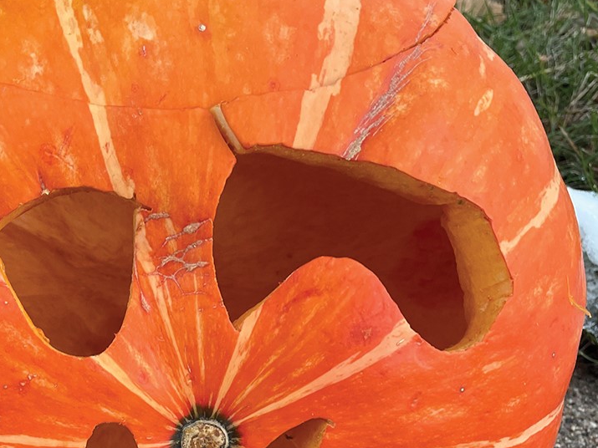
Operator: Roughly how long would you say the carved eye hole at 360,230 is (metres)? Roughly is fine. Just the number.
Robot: 0.12
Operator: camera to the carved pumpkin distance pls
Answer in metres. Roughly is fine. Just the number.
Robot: 0.54
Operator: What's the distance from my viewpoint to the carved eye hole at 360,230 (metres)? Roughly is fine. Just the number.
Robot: 0.64
